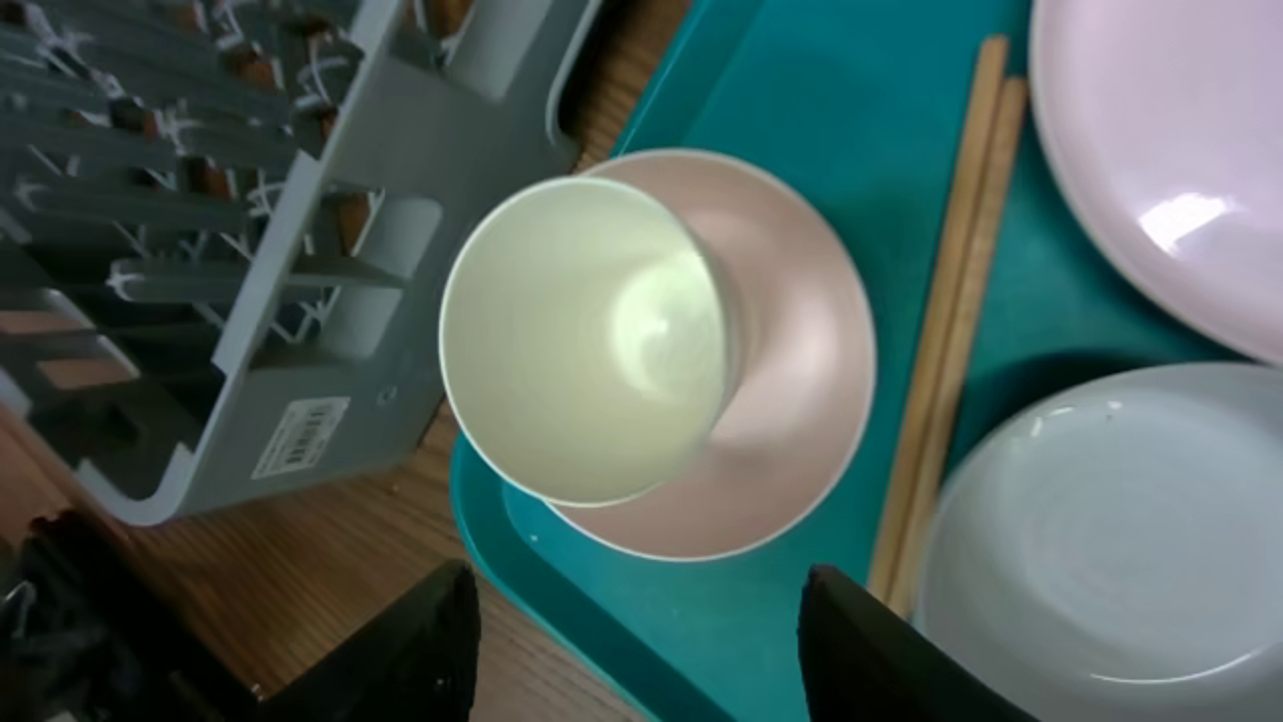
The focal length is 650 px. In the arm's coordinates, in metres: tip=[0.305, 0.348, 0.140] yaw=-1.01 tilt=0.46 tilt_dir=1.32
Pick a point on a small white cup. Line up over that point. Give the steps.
Small white cup: at (630, 343)
Spot straight below the gripper: (754, 439)
Gap right in the image ≈ -0.039 m
Gap up in the image ≈ 0.028 m
Image right, in the arm's axes = (cos(yaw), sin(yaw)) = (cos(-1.01), sin(-1.01)) = (0.532, -0.847)
Image up, in the arm's axes = (-sin(yaw), cos(yaw)) = (0.847, 0.532)
Move = gap right · image right + gap up · image up = -0.039 · (0.532, -0.847) + 0.028 · (0.847, 0.532) = (0.003, 0.048) m
Target = tip + move = (0.305, 0.348) + (0.003, 0.048) = (0.308, 0.396) m
Distance to move = √(0.003² + 0.048²) = 0.048 m
Lined up before moving (within 0.02 m)? 0.048 ≥ 0.02, so no
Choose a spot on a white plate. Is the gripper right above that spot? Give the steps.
White plate: at (1103, 584)
Spot straight below the gripper: (754, 439)
Gap right in the image ≈ 0.101 m
Gap up in the image ≈ -0.042 m
Image right, in the arm's axes = (cos(yaw), sin(yaw)) = (cos(-1.01), sin(-1.01)) = (0.532, -0.847)
Image up, in the arm's axes = (-sin(yaw), cos(yaw)) = (0.847, 0.532)
Move = gap right · image right + gap up · image up = 0.101 · (0.532, -0.847) + (-0.042) · (0.847, 0.532) = (0.018, -0.108) m
Target = tip + move = (0.305, 0.348) + (0.018, -0.108) = (0.323, 0.240) m
Distance to move = √(0.018² + (-0.108)²) = 0.109 m
Lined up (within 0.02 m)? 0.109 ≥ 0.02, so no
